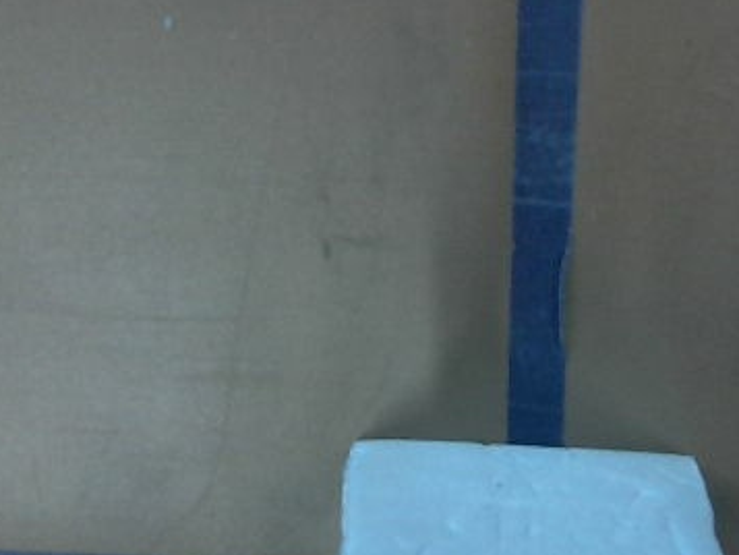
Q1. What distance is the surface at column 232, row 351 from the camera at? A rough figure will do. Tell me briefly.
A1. Around 18 cm.

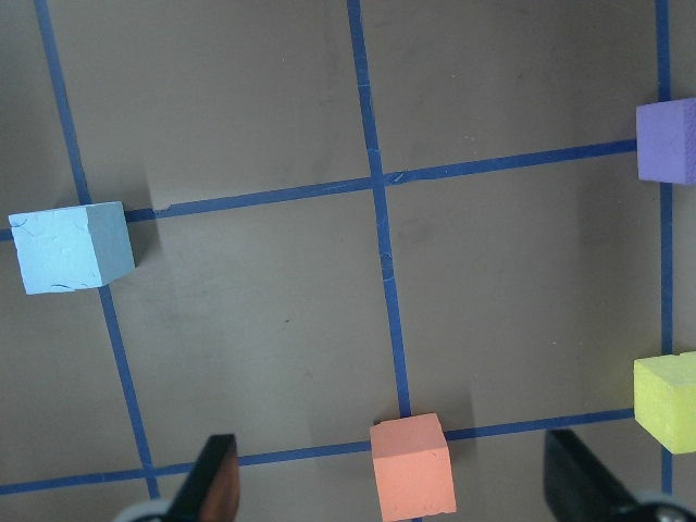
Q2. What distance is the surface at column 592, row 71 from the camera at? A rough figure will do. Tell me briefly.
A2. Around 40 cm.

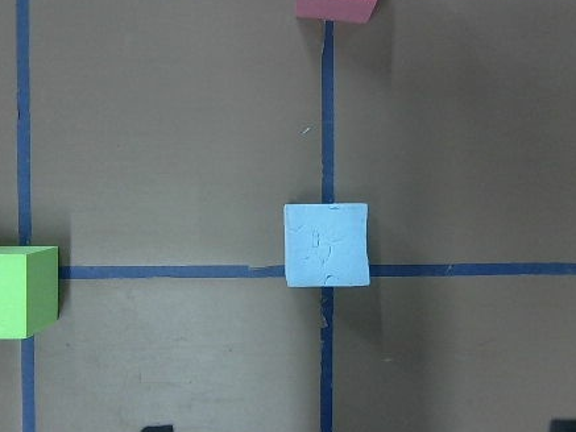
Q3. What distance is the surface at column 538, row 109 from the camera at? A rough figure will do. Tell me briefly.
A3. Around 50 cm.

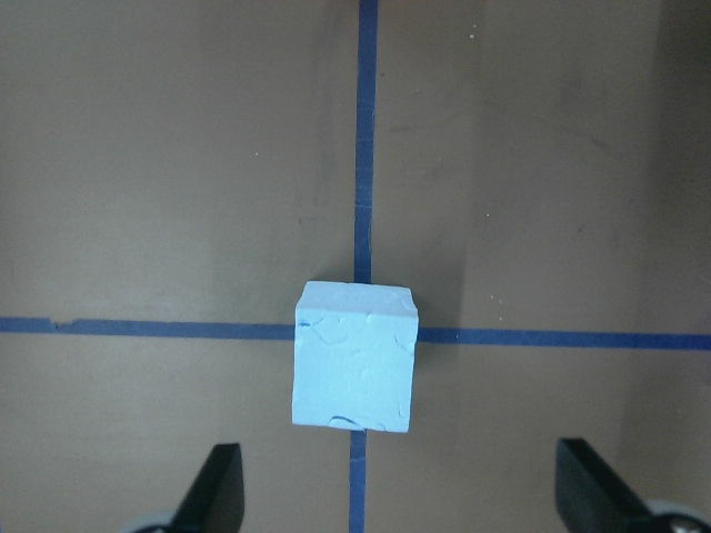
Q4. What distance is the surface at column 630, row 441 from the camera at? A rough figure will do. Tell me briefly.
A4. Around 32 cm.

